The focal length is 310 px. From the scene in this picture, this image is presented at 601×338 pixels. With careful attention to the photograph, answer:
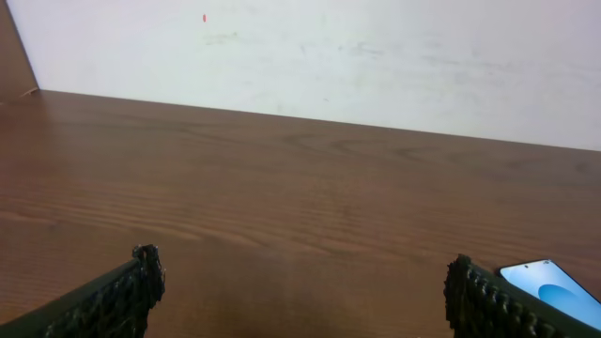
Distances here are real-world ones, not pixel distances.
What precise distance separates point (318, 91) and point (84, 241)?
1.452ft

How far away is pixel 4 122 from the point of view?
1.601ft

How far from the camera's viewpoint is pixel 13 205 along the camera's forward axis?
0.334m

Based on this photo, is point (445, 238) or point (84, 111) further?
point (84, 111)

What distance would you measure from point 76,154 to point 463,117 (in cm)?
67.0

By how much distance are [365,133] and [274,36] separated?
244mm

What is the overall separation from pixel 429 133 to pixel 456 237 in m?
0.301

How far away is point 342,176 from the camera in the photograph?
450mm

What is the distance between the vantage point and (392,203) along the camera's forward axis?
0.407 meters

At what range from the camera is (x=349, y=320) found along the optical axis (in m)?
0.260

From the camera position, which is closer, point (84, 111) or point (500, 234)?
point (500, 234)

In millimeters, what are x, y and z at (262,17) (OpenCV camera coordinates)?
(-70, -266, 531)

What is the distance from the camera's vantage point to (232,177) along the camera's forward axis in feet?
1.381

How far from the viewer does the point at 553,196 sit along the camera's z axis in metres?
0.457

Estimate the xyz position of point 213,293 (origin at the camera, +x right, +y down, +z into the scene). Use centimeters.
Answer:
(-7.9, 11.0, 26.9)

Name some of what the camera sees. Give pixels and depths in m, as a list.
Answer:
- pale wall (310, 55): 0.559 m

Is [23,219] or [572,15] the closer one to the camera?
[23,219]

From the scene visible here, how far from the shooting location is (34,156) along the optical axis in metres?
0.417
